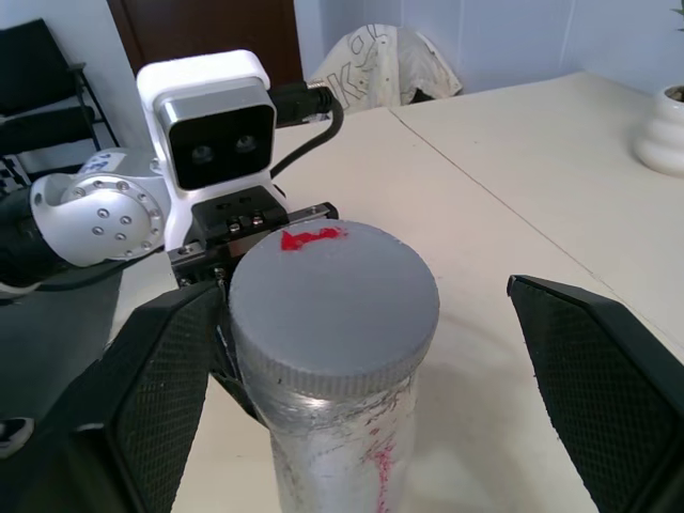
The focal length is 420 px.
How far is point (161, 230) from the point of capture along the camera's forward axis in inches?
10.19

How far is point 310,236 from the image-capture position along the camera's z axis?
114mm

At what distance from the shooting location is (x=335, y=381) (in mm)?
84

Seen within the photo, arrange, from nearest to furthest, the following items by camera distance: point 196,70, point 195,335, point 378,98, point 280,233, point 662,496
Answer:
1. point 662,496
2. point 195,335
3. point 280,233
4. point 196,70
5. point 378,98

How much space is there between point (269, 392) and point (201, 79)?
0.384 feet

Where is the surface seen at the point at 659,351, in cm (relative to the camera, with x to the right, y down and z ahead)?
(5.0, 1.5, 6.5)

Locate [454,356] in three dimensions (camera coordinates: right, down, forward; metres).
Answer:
(0.085, 0.074, 0.301)

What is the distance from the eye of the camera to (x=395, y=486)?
131 mm

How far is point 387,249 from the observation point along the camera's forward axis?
0.362ft

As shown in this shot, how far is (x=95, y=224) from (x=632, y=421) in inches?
10.15

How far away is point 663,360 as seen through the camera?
6.3 centimetres

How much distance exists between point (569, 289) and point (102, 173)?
24.0 cm

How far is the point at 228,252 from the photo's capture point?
0.576ft

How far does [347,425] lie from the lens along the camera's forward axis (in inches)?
3.86

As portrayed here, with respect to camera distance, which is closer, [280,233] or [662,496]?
[662,496]

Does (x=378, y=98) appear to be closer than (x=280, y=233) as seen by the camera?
No

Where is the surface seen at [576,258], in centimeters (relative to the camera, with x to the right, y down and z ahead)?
(21.6, 0.5, 37.6)

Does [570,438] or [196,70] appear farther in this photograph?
[196,70]

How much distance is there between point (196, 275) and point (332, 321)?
102 millimetres

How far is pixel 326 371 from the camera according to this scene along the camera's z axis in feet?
0.274

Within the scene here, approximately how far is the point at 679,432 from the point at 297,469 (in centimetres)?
9.0

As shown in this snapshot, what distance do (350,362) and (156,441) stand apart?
3.7cm

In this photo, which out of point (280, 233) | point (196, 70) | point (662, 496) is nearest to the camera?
point (662, 496)
